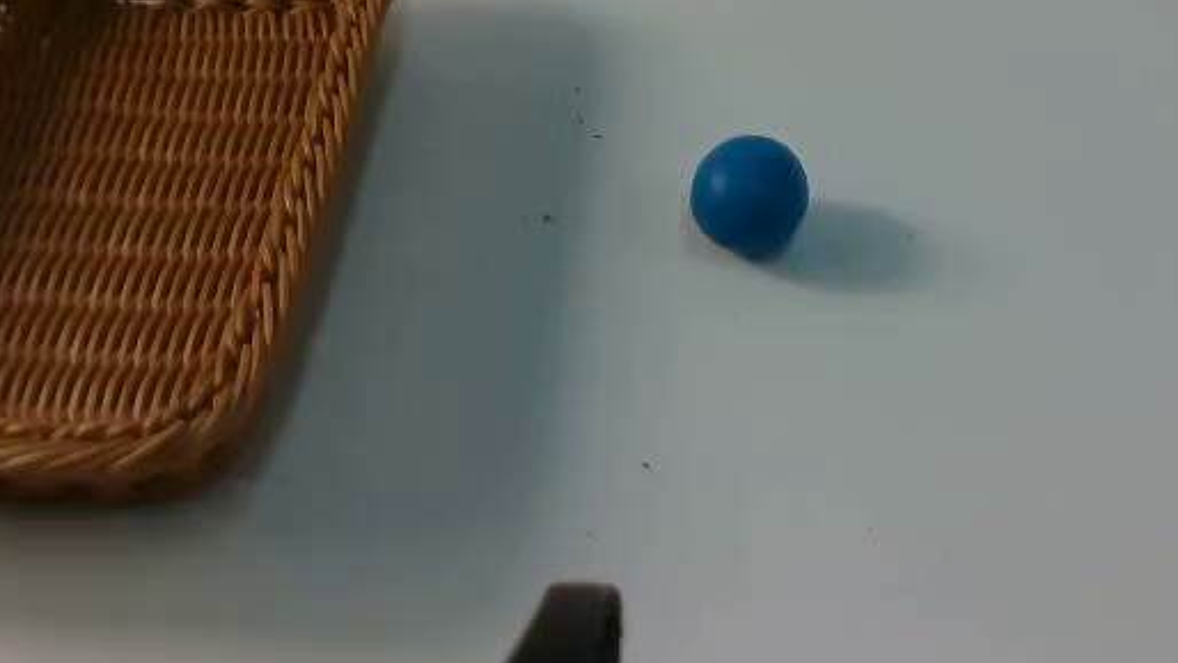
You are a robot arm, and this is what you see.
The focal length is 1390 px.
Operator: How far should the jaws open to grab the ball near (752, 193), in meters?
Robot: 0.043 m
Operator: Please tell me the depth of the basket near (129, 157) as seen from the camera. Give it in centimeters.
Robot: 54.5 cm
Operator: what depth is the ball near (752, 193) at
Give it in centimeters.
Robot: 49.7 cm
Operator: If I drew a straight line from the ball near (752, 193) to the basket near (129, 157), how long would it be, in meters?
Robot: 0.245 m
